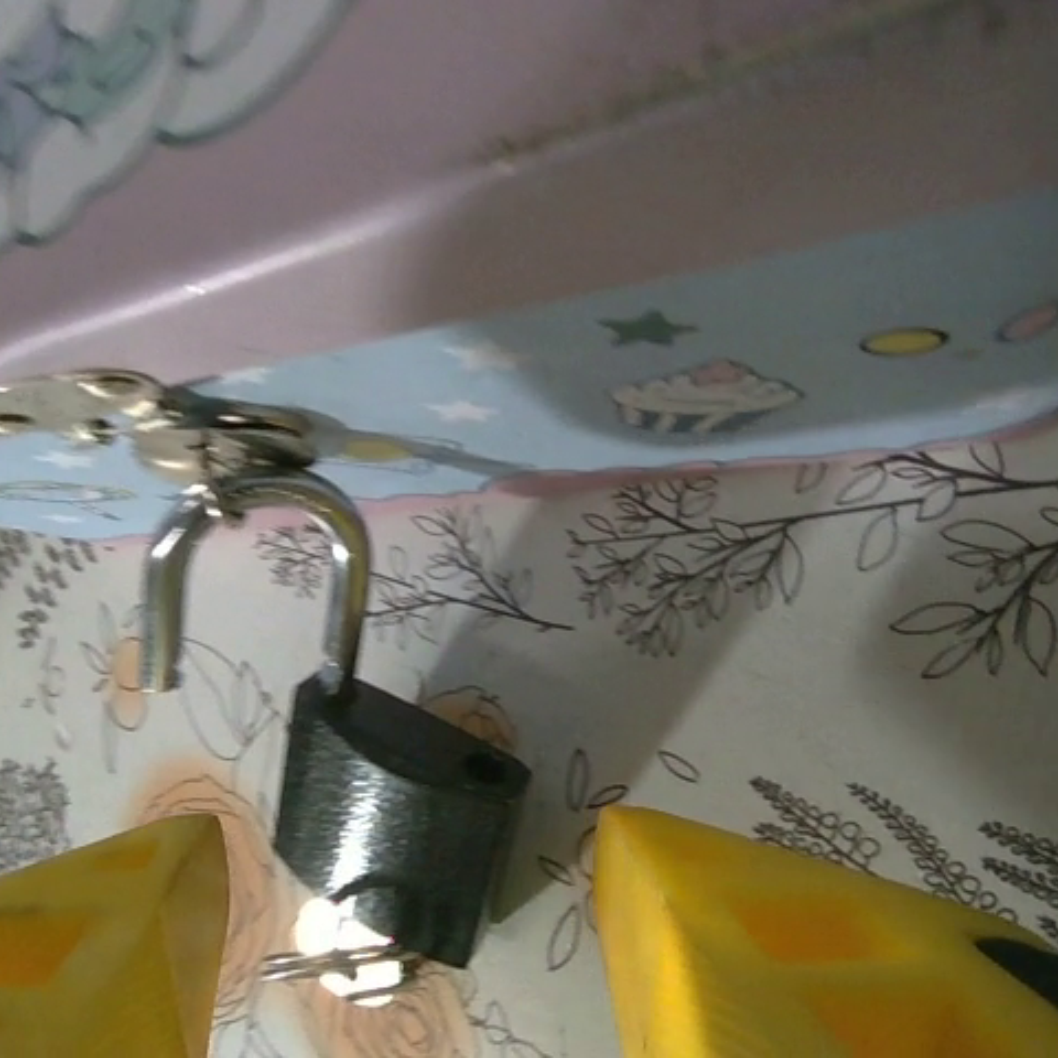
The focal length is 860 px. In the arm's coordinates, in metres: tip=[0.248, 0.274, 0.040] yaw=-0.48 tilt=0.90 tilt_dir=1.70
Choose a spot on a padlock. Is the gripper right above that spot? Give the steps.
Padlock: pixel (391, 821)
Spot straight below the gripper: (453, 849)
Offset right in the picture ≈ -0.006 m
Offset up in the picture ≈ 0.003 m
Picture right, in the arm's axes = (cos(yaw), sin(yaw)) = (cos(-0.48), sin(-0.48)) = (0.887, -0.462)
Picture up, in the arm's axes = (-sin(yaw), cos(yaw)) = (0.462, 0.887)
Move = offset right × picture right + offset up × picture up = -0.006 × (0.887, -0.462) + 0.003 × (0.462, 0.887) = (-0.004, 0.005) m
Goal = tip + move = (0.248, 0.274) + (-0.004, 0.005) = (0.244, 0.279) m
Distance to move = √((-0.004)² + 0.005²) = 0.006 m
Lined up (within 0.02 m)? 0.006 < 0.02, so yes
